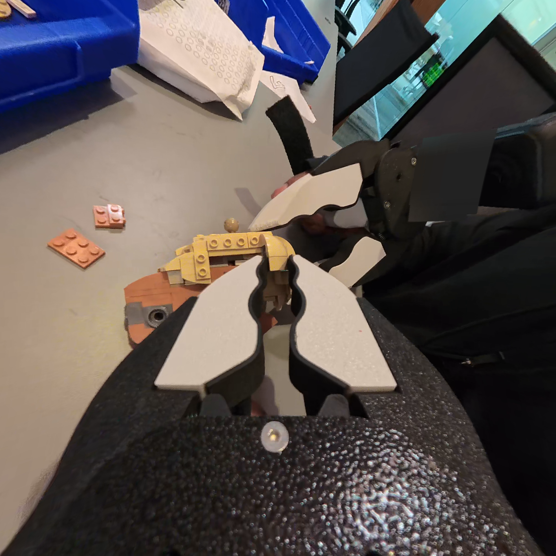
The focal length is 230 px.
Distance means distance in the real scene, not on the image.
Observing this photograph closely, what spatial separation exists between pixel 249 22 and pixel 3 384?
0.662m

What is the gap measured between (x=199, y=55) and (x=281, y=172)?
144 mm

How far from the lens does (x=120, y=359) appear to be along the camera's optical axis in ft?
0.462

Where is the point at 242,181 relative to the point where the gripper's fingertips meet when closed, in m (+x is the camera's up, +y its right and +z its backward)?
(0.096, -0.039, -0.115)

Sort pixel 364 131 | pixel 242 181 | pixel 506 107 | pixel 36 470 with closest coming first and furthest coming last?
pixel 36 470
pixel 242 181
pixel 506 107
pixel 364 131

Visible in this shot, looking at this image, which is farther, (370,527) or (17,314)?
(17,314)

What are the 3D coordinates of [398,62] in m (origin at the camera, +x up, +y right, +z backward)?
(0.549, 0.306, -0.593)

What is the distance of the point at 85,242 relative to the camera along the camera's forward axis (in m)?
0.150

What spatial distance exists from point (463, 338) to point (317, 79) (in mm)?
817

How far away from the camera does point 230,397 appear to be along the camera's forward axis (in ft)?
0.228

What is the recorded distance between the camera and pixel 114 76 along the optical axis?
8.69 inches

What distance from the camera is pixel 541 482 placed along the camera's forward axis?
179 millimetres

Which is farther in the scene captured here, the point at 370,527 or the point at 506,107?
the point at 506,107

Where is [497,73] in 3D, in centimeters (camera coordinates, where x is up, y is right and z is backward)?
(45.2, 48.6, -51.5)

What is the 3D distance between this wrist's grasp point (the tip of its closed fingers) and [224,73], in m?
0.261

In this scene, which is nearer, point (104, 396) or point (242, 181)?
point (104, 396)

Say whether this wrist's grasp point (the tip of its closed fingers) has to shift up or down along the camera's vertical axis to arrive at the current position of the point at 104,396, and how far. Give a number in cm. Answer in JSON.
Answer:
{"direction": "down", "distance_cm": 4.1}

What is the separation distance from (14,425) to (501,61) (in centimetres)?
90.5

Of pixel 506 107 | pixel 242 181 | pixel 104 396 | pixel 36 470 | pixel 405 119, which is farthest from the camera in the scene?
pixel 405 119

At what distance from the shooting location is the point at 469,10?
117.19 inches

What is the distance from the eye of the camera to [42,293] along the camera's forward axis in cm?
13.4

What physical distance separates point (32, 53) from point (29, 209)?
8.9 centimetres

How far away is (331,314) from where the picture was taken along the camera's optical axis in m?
0.086

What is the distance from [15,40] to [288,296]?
211 millimetres

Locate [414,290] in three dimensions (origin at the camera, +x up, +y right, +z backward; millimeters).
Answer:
(-19, 208, -355)

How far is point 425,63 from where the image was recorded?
352.0 centimetres

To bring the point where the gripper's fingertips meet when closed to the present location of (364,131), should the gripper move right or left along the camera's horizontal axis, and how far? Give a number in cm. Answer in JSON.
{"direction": "right", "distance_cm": 106.7}
